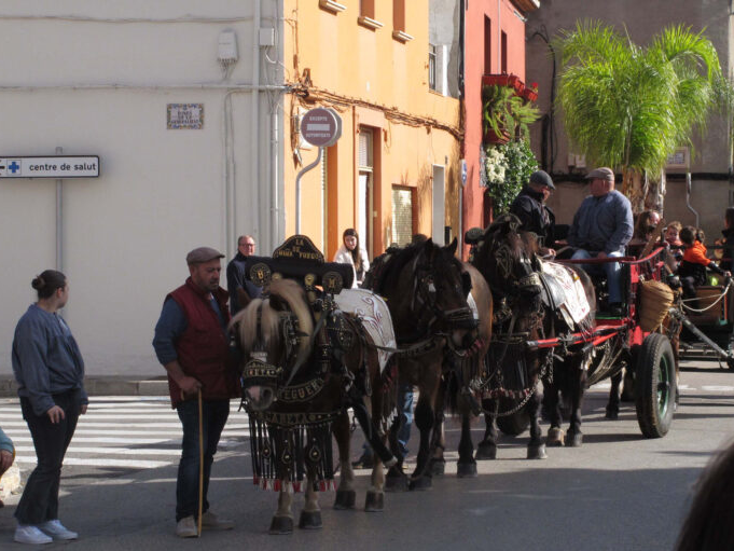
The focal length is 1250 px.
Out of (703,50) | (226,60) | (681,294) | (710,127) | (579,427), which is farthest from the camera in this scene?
(710,127)

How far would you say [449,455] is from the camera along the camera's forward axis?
35.4ft

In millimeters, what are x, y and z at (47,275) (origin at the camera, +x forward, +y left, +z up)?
(7628, 1935, 0)

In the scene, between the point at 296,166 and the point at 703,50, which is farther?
the point at 703,50

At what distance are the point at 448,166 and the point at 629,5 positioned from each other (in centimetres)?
1490

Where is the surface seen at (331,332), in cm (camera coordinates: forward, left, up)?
(767, 22, -35)

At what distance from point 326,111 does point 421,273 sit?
6.80 meters

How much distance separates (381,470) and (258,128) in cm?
943

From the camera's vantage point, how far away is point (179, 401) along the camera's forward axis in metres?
7.65

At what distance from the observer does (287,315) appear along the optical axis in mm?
7443

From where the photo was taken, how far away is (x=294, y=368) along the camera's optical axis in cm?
746

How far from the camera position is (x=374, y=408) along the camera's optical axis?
28.1 feet

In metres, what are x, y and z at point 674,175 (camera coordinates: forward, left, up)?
(36.80, -9.04, 2.95)

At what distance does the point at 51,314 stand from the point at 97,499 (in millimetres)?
1882

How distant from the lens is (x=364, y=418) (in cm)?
801

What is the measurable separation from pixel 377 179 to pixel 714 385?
7070 millimetres

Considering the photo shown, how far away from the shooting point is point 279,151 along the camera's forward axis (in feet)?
55.8

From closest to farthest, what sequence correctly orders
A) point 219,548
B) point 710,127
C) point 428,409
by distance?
point 219,548 → point 428,409 → point 710,127

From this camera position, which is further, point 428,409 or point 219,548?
point 428,409

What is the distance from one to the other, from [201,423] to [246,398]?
1.60 ft

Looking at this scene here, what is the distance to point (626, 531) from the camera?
7541mm

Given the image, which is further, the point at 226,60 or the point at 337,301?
the point at 226,60

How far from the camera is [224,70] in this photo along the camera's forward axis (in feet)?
55.9
